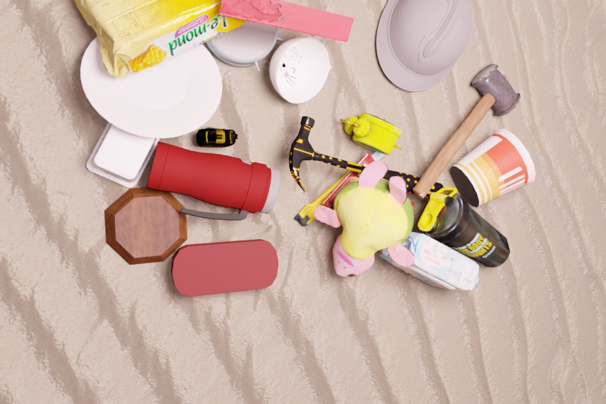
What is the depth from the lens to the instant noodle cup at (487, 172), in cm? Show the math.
Edges: (458, 192), (525, 148)
True span parallel to the image plane ≈ 15.7 cm
Apparent span = √((525 − 458)² + (192 − 148)²) = 80 px
Focal length ≈ 590 px
Depth = focal length × true span ÷ apparent span = 590 × 15.7 ÷ 80 = 115.8 cm
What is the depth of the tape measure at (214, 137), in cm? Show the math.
Edges: (195, 137), (237, 137)
True span parallel to the image plane ≈ 6.9 cm
Apparent span = 237 − 195 = 42 px
Depth = focal length × true span ÷ apparent span = 590 × 6.9 ÷ 42 = 96.9 cm
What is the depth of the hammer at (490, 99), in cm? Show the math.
Edges: (412, 191), (514, 89)
True span parallel to the image plane ≈ 27.6 cm
Apparent span = √((514 − 412)² + (191 − 89)²) = 144 px
Depth = focal length × true span ÷ apparent span = 590 × 27.6 ÷ 144 = 113.1 cm
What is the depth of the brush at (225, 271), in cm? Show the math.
Edges: (171, 273), (278, 262)
True span parallel to the image plane ≈ 18.1 cm
Apparent span = √((278 − 171)² + (273 − 262)²) = 108 px
Depth = focal length × true span ÷ apparent span = 590 × 18.1 ÷ 108 = 98.9 cm
